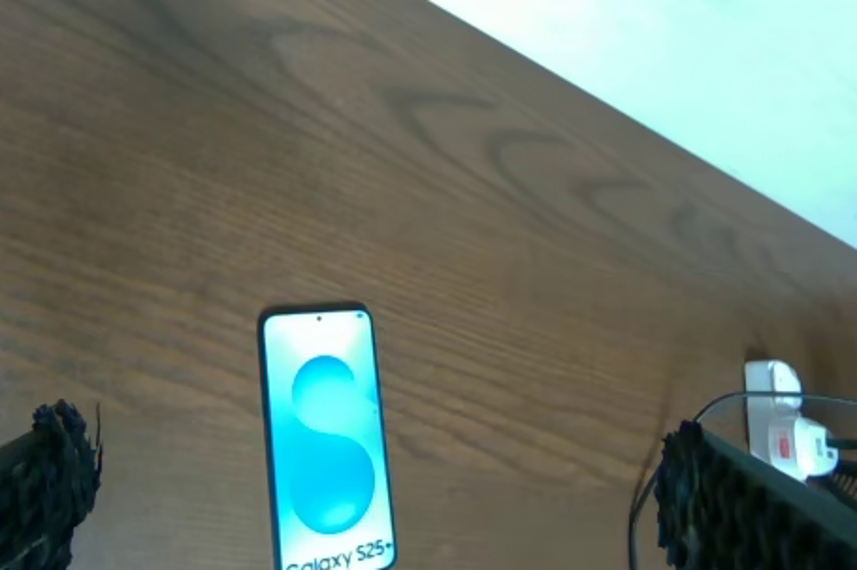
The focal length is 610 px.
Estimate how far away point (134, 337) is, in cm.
32.8
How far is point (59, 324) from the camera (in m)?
0.31
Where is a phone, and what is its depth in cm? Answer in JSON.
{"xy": [324, 422], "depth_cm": 36.5}
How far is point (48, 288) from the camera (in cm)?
31.2
